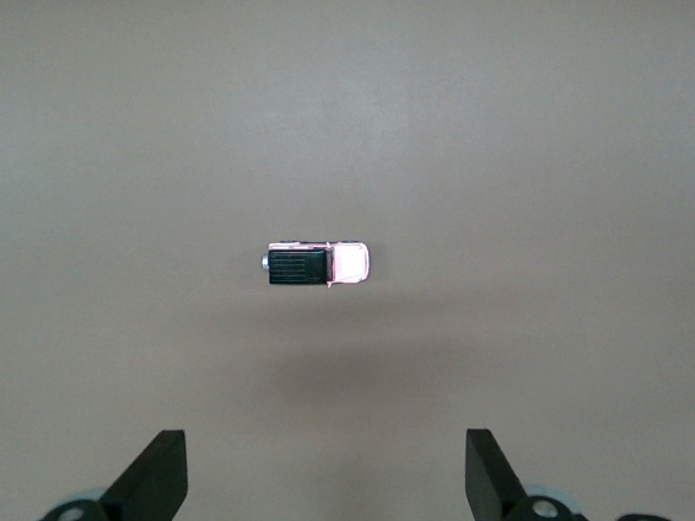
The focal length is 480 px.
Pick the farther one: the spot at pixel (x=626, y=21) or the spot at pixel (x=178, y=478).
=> The spot at pixel (x=626, y=21)
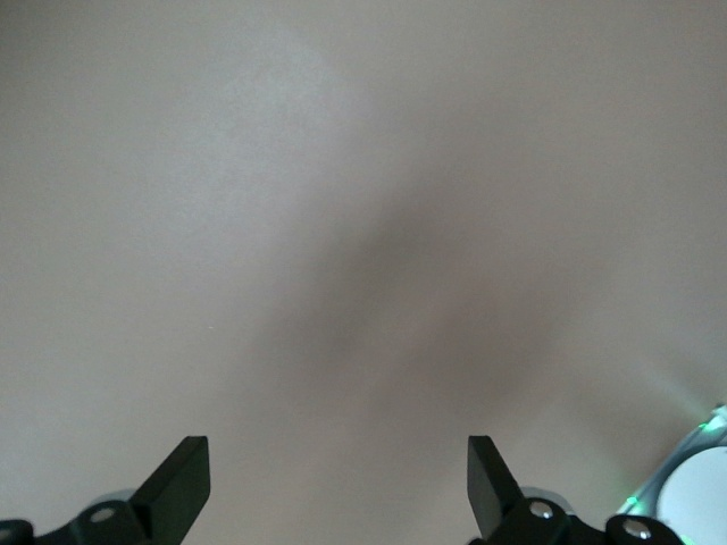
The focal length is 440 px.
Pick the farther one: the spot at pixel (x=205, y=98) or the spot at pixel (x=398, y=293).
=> The spot at pixel (x=398, y=293)
